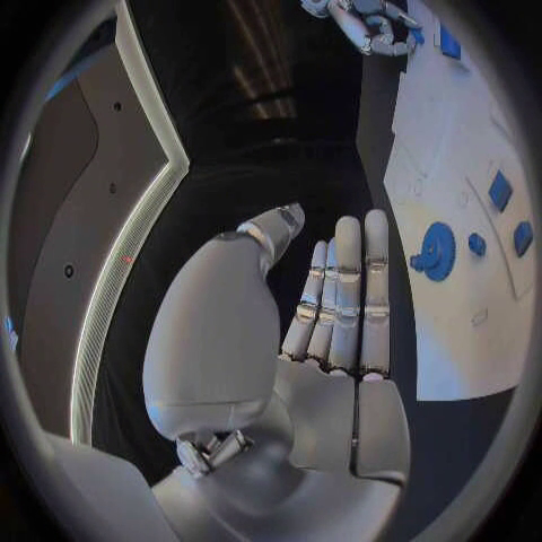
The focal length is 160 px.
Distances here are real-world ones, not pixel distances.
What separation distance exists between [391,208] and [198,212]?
96.4 centimetres

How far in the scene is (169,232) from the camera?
0.880m

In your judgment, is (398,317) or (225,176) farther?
(225,176)

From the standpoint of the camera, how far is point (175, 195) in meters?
1.091

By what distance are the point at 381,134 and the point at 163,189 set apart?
1.499 meters

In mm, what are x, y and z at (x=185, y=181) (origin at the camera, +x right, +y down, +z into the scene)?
(-785, -646, 1158)

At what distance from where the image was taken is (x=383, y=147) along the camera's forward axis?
0.961ft

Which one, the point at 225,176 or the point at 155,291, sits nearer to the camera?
the point at 155,291

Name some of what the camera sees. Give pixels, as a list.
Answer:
- gear (435, 250)
- board (451, 328)

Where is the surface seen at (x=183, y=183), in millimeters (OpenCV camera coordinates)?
(-802, -627, 1152)

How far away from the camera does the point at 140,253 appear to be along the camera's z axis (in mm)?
900

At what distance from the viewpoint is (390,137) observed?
9.60 inches

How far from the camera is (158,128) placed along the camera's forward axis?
1.015 metres

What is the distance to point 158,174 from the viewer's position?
103.9 cm

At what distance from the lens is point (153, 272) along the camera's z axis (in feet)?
2.510

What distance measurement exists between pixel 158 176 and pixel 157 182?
46 mm

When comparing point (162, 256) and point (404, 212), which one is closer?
point (404, 212)

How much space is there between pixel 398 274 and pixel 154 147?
1.835 m
